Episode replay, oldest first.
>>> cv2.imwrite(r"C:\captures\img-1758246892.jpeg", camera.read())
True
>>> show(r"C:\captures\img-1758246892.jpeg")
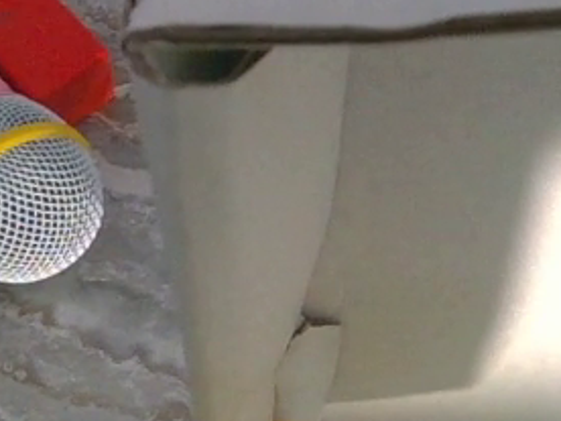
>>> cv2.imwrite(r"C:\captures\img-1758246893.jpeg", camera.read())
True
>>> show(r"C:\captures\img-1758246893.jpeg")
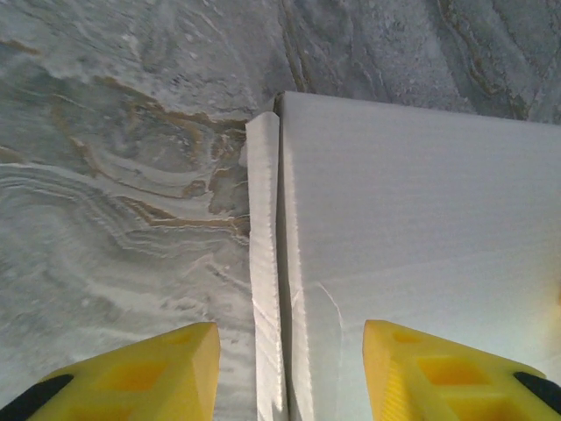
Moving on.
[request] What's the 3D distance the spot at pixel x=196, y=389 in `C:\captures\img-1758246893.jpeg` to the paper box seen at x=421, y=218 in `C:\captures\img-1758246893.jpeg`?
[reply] 12.0 centimetres
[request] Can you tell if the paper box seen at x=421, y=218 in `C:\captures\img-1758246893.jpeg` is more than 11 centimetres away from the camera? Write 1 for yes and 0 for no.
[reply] 1
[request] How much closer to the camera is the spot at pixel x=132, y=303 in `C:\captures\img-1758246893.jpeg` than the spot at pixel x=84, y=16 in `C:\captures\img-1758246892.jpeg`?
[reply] 16.5 centimetres
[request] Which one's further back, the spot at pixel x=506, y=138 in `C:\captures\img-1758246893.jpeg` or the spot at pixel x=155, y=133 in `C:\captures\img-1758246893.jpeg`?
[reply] the spot at pixel x=506, y=138 in `C:\captures\img-1758246893.jpeg`
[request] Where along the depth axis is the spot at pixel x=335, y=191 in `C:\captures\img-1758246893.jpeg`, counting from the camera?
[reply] 13.5 centimetres
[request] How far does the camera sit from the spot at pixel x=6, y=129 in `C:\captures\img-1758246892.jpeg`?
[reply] 21.9 centimetres
